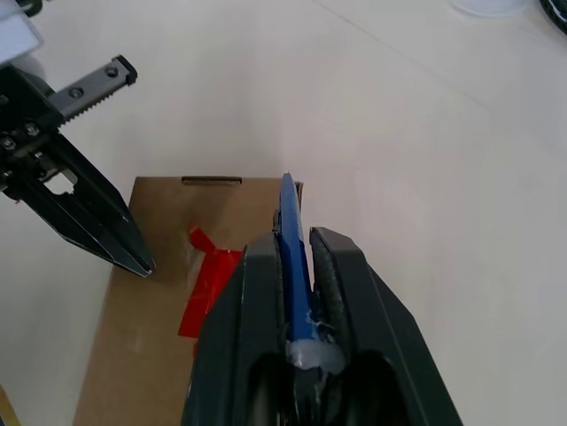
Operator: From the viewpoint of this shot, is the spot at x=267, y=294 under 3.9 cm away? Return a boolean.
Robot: False
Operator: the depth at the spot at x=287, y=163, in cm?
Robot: Roughly 27.3 cm.
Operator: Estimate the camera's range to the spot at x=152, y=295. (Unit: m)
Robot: Roughly 0.166 m.
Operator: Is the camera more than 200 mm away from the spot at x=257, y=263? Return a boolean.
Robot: False
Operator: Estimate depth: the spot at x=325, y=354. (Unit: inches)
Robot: Roughly 2.4 in.
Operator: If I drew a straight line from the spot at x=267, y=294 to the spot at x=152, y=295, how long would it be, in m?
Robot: Roughly 0.118 m.
